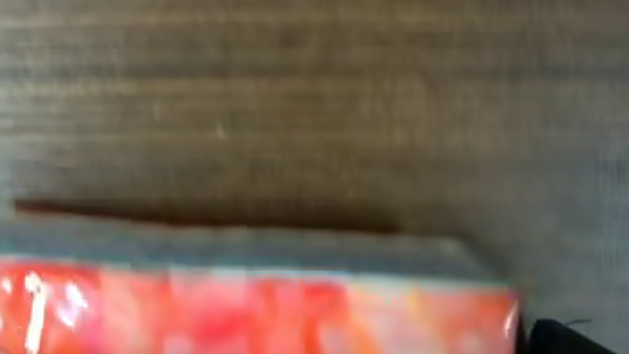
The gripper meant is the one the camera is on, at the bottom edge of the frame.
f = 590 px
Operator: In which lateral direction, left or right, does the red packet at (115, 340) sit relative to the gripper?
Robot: I'd say left.
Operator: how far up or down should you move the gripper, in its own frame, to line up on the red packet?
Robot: Should be 0.017 metres up.
